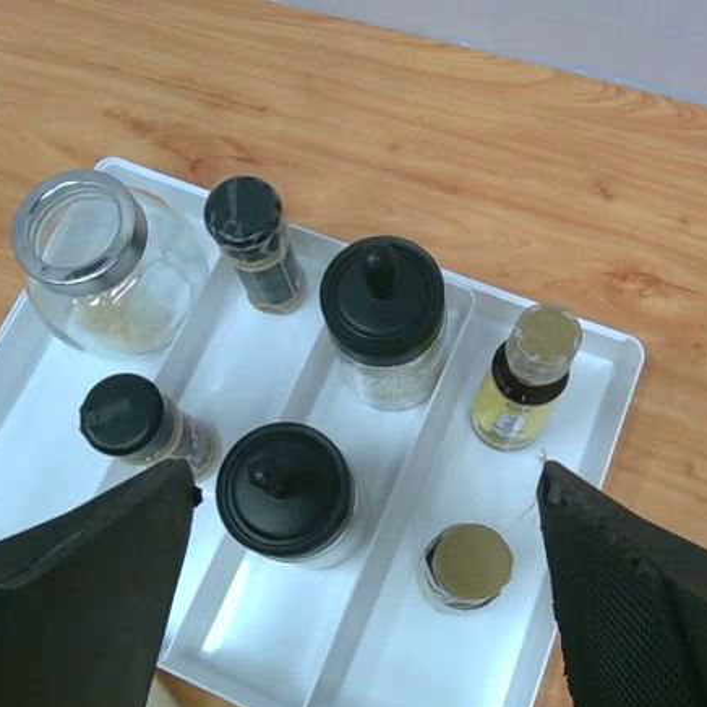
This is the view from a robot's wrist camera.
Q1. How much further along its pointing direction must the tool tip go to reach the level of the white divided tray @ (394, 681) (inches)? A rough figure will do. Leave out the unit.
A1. 2

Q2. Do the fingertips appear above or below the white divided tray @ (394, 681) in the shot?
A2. above

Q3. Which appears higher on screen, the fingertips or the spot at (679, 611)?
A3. the fingertips

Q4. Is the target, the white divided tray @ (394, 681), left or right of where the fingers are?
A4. right

